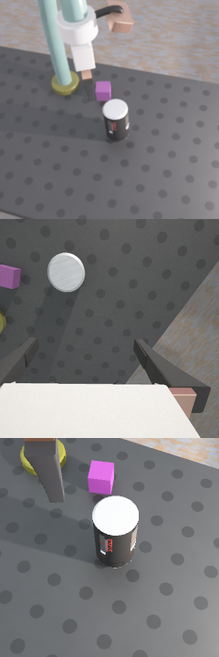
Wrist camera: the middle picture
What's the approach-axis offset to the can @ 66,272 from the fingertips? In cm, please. 16.1
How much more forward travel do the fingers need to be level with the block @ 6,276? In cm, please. 24.0
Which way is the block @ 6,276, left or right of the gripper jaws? left
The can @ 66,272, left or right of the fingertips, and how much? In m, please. left: 0.035
